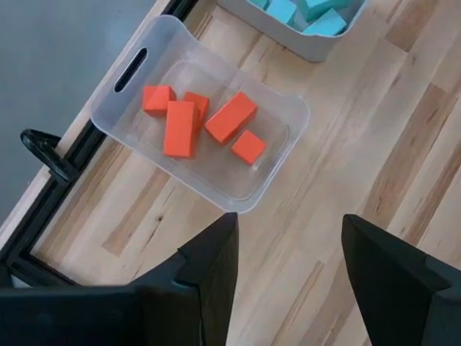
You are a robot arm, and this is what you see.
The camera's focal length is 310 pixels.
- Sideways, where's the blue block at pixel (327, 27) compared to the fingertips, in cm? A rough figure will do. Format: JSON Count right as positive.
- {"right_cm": 6}
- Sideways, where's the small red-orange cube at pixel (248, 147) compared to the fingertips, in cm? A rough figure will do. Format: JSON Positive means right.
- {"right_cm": -4}
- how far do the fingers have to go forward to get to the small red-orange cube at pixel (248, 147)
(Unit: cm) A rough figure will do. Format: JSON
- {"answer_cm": 26}
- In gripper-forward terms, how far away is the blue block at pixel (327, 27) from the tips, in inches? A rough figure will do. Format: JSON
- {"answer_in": 13}
